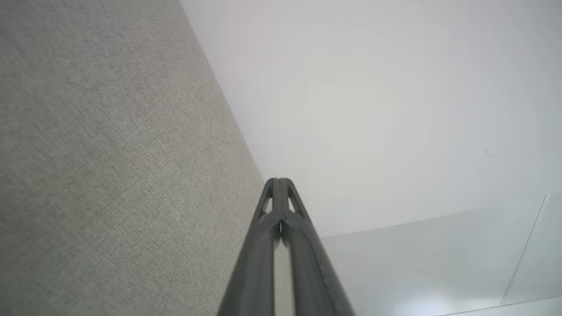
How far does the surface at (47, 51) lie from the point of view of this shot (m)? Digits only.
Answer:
0.135
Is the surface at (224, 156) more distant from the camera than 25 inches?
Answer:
No.
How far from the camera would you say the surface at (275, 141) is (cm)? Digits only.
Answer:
66.4
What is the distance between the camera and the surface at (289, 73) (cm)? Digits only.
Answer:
55.7
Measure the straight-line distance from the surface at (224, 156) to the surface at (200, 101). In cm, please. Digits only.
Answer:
8.5
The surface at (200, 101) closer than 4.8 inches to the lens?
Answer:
No.
